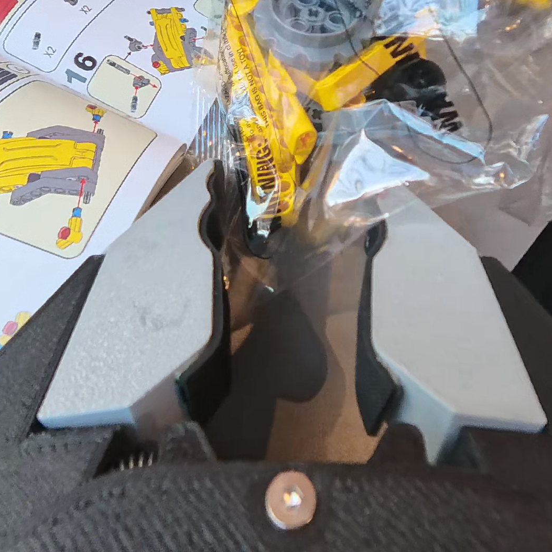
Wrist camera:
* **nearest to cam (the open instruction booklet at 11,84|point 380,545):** Point 380,545.
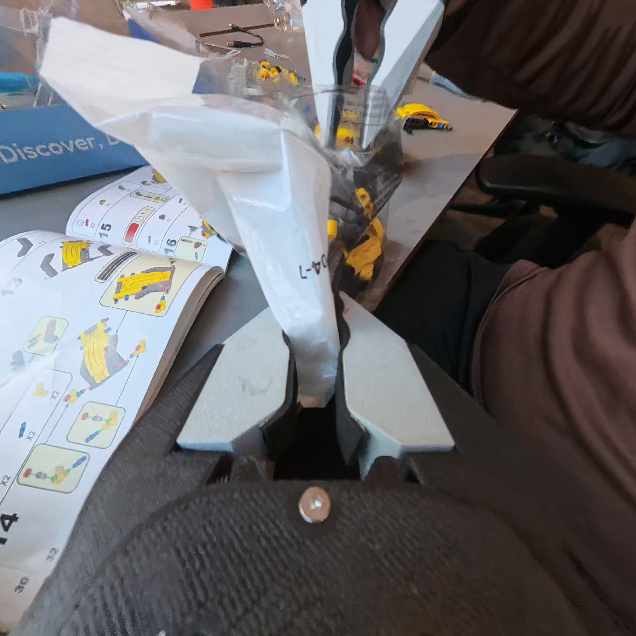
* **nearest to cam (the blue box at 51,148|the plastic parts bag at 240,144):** The plastic parts bag.
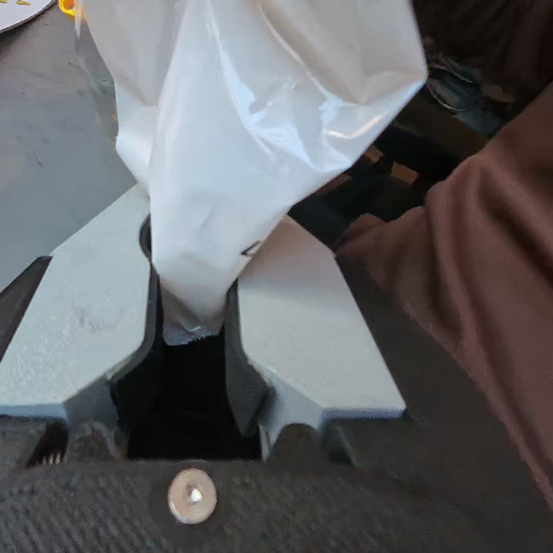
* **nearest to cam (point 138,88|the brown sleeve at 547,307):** Point 138,88.
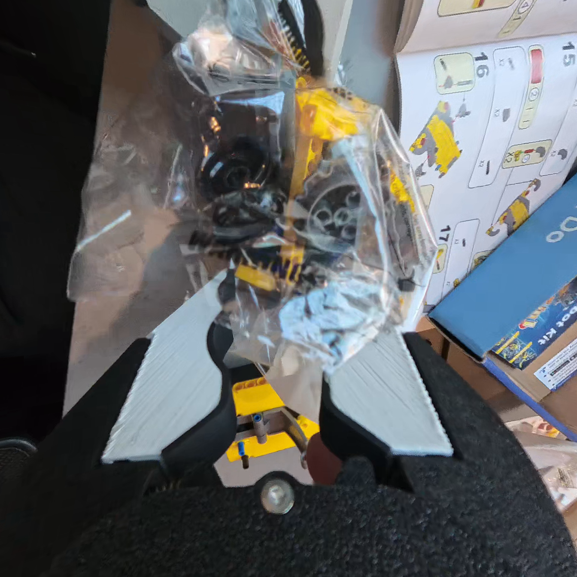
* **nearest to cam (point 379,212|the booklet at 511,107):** Point 379,212.
